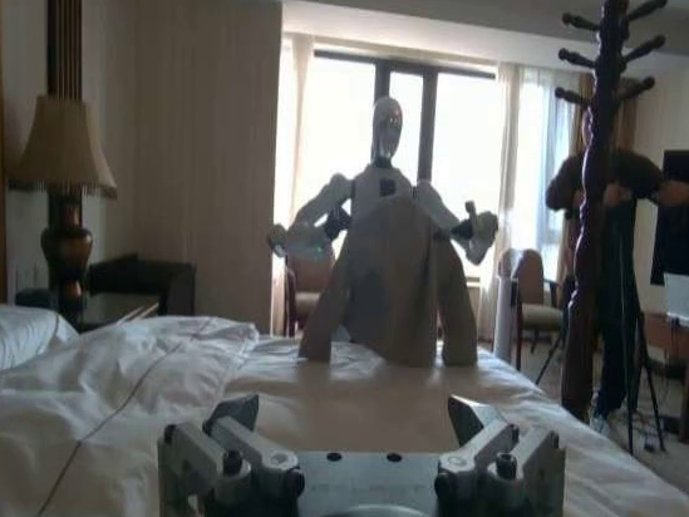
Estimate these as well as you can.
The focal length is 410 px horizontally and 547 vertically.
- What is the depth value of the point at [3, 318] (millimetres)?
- 1288 millimetres
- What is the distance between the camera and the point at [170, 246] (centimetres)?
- 326.5 centimetres
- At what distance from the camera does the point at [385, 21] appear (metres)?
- 3.512 metres
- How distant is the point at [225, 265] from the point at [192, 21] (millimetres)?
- 1508 millimetres
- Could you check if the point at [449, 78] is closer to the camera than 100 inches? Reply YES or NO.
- NO
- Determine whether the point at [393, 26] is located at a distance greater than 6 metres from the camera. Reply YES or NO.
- NO
